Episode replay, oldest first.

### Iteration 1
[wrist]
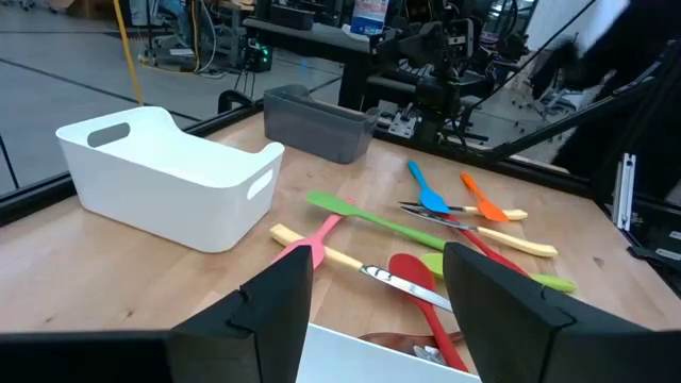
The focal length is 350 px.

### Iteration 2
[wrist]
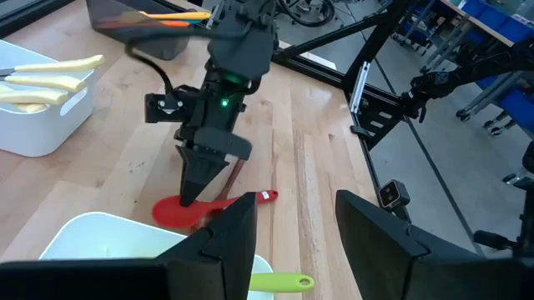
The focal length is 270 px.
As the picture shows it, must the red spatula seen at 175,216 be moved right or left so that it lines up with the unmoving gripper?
right
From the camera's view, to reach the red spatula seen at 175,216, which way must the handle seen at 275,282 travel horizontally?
left
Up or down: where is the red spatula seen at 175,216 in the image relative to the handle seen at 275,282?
up
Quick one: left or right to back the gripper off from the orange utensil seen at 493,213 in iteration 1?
left
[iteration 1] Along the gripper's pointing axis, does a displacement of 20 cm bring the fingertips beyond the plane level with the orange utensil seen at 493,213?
nope
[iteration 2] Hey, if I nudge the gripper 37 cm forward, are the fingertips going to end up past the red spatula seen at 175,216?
yep
